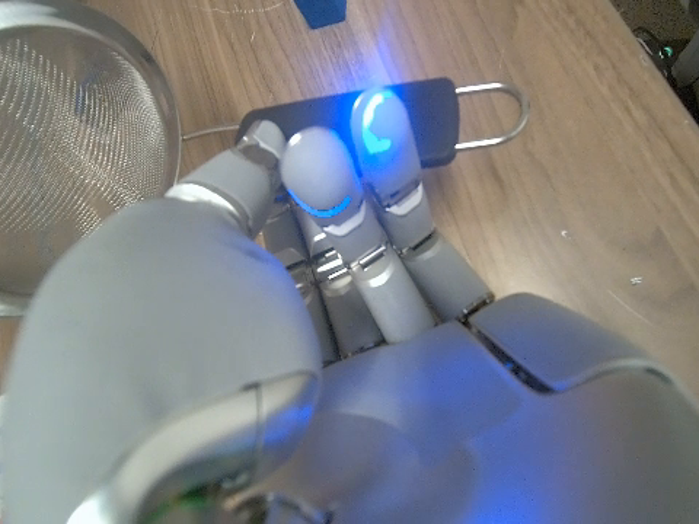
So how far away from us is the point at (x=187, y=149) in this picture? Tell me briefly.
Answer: 10.6 in, roughly.
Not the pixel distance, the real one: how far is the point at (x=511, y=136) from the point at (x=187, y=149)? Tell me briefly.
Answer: About 9.4 in, straight-line.
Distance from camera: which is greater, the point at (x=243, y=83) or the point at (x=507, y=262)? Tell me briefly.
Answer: The more distant is the point at (x=243, y=83).
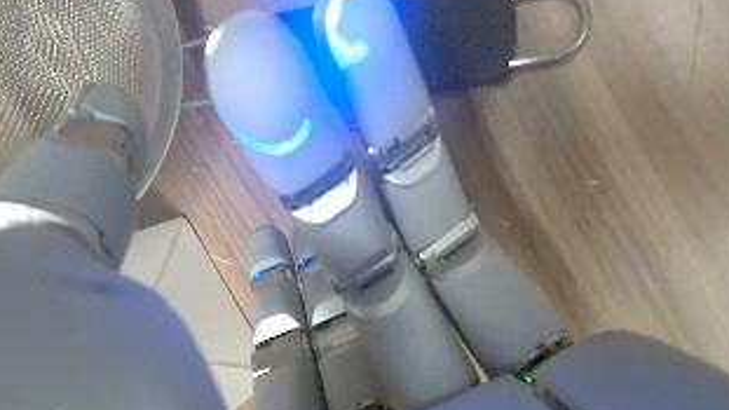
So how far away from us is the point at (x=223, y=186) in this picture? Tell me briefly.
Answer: 9.8 in, roughly.
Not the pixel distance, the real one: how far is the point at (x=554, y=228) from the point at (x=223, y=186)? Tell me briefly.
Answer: About 5.8 in, straight-line.
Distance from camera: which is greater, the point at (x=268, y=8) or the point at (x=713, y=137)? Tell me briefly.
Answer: The more distant is the point at (x=268, y=8).
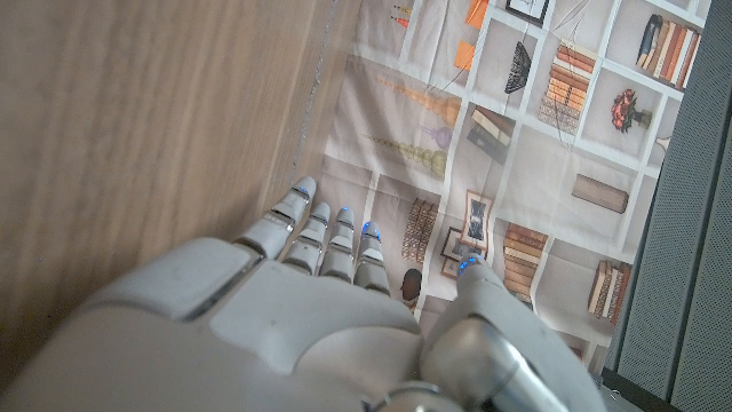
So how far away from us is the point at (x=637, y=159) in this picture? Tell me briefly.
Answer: 25.2 in, roughly.
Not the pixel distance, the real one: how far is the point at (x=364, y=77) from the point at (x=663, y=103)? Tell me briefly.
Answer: About 29.5 in, straight-line.
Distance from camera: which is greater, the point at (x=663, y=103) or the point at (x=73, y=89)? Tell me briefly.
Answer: The more distant is the point at (x=663, y=103).
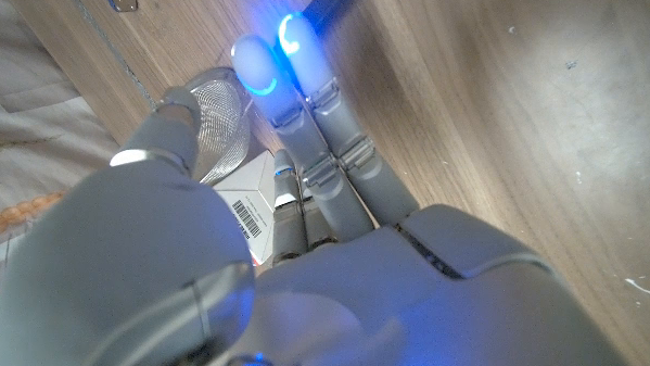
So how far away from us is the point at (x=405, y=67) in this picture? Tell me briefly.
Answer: 6.7 in, roughly.
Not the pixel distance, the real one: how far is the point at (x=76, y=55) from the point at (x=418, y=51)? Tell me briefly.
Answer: About 24.0 in, straight-line.
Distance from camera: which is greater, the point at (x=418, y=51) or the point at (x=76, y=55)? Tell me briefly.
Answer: The more distant is the point at (x=76, y=55).
